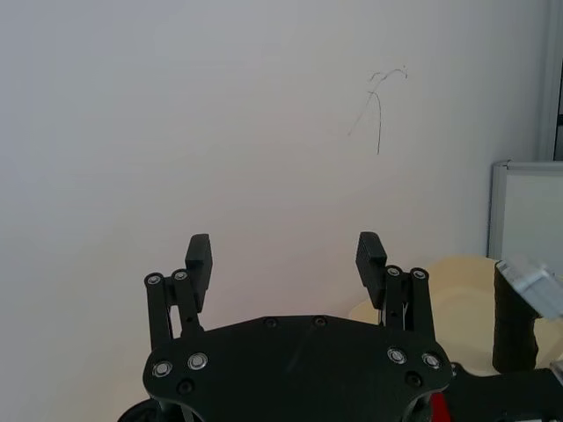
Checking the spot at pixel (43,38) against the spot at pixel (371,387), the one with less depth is the spot at pixel (371,387).
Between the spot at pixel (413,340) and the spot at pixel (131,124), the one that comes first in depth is the spot at pixel (413,340).
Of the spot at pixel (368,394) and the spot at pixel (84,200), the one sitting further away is the spot at pixel (84,200).
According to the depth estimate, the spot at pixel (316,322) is 11.3 centimetres from the camera.
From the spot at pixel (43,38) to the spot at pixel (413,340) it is 40.7 centimetres.
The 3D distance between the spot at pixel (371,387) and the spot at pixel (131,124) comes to 38.2 centimetres.
